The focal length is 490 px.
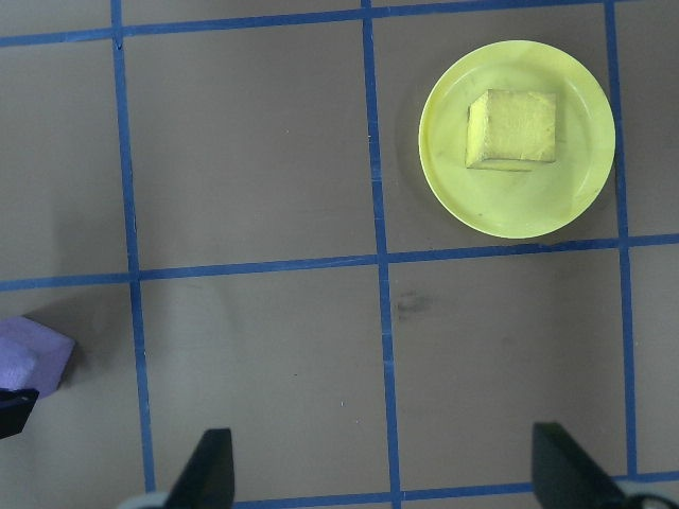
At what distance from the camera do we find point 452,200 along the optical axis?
47.2 cm

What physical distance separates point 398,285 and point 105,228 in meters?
0.292

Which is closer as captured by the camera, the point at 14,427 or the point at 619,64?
the point at 14,427

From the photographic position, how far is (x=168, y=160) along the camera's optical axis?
0.477 metres

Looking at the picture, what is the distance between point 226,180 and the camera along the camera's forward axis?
47.8cm

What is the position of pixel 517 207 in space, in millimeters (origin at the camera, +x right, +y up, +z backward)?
(168, 45, -475)

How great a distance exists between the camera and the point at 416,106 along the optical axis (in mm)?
475

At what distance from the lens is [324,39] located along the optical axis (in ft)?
1.549

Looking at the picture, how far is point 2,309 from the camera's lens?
1.582 feet

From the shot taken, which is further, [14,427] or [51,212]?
[51,212]

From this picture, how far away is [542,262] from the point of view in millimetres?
482

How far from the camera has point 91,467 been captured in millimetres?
490

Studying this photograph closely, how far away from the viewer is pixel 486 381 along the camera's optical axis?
0.487m

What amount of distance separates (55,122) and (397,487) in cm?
49.2

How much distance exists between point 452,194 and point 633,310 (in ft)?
0.704

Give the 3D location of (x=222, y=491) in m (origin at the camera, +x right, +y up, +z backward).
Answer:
(-0.033, -0.064, -0.132)

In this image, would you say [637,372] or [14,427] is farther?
[637,372]

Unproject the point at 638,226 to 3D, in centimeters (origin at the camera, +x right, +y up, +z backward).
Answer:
(28.9, 2.7, -48.1)

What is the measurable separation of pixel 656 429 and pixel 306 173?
0.434 metres

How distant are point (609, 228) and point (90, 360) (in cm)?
52.8

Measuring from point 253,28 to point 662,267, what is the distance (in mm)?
464
